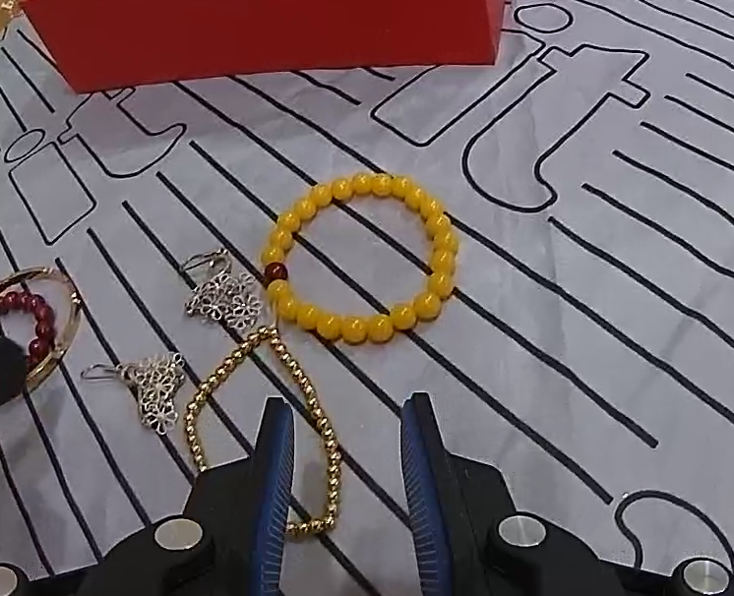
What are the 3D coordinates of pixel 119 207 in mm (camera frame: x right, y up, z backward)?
(-101, 37, -233)

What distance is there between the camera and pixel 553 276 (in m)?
0.171

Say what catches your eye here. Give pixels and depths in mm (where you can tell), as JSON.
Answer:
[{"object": "gold bead chain", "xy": [331, 461]}, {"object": "red box", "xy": [283, 0], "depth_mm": 221}]

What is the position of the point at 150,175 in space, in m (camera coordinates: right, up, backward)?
(-0.090, 0.050, -0.239)

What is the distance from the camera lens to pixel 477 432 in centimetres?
15.3

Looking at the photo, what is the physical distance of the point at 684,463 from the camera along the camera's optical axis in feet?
0.439

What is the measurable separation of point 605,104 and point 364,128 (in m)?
0.090

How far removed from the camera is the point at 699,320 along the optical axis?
0.152m

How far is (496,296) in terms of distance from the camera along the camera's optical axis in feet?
0.567

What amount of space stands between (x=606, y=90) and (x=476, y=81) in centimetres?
5.1

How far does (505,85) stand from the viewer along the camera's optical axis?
219mm

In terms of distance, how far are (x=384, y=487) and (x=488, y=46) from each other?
0.166 metres

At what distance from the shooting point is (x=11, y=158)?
0.905ft

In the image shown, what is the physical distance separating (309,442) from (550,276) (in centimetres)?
8.2

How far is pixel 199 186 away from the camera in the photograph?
22.7 cm

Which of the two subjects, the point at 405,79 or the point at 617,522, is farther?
the point at 405,79

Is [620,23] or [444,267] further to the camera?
[620,23]

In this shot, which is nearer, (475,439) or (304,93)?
(475,439)
